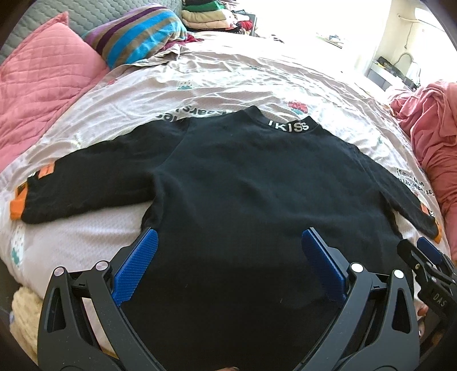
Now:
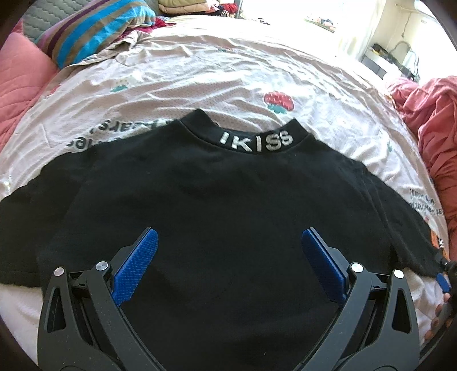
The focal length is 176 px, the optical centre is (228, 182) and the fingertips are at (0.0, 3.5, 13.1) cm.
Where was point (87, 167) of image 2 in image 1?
[182, 130]
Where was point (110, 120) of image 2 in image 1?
[191, 105]
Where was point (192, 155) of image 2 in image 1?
[255, 129]
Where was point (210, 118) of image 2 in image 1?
[260, 111]
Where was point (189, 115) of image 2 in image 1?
[249, 108]
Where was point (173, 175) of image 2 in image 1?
[246, 137]
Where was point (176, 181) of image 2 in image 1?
[247, 140]
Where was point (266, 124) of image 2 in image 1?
[292, 119]
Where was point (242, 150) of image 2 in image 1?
[281, 130]
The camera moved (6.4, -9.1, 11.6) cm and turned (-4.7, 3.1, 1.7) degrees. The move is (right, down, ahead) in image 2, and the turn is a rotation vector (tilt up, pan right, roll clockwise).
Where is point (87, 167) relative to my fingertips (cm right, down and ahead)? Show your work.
Same point in image 1: (182, 130)
Lens distortion: too large to triangulate
Estimated depth ~ 14.8 cm
Right of the camera ~ -15.6 cm
Down from the camera ~ -1.6 cm
From the fingertips = (right, down, depth) - fingertips = (-15.6, -1.6, 14.8) - (0.0, 3.5, 13.1) = (-15.6, -5.1, 1.7) cm
Would the fingertips close on that exact spot? no
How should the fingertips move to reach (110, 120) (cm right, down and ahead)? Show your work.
Same point in image 1: (191, 105)
Lens distortion: too large to triangulate
Estimated depth ~ 19.4 cm
Right of the camera ~ -16.3 cm
Down from the camera ~ -8.6 cm
From the fingertips = (right, down, depth) - fingertips = (-16.3, -8.6, 19.4) - (0.0, 3.5, 13.1) = (-16.3, -12.1, 6.3) cm
Would the fingertips close on that exact spot? no
